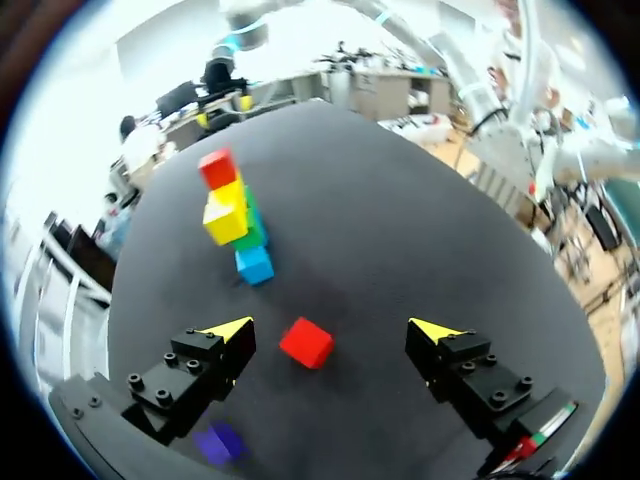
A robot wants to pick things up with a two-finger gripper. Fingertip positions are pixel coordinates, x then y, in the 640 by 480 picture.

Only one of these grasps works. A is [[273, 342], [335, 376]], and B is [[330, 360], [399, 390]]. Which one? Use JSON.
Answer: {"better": "A", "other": "finger_hits_object"}

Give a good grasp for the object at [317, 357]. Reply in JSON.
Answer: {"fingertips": [[287, 330], [337, 363]]}

